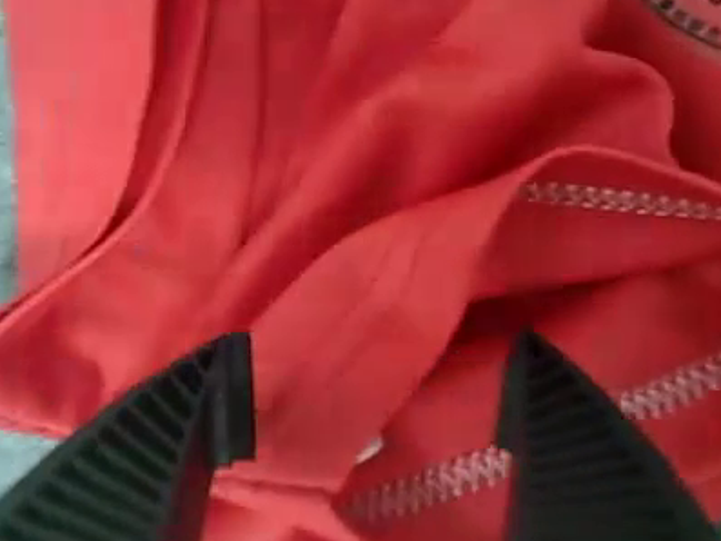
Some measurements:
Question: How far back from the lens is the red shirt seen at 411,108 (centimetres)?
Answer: 14 cm.

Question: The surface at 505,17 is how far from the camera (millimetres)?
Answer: 138 mm.

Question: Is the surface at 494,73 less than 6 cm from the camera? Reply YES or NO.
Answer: NO.

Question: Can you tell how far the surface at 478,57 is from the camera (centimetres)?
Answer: 14 cm.

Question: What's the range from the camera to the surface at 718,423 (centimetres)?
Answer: 15 cm.

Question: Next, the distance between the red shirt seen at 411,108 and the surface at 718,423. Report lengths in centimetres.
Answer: 7 cm.

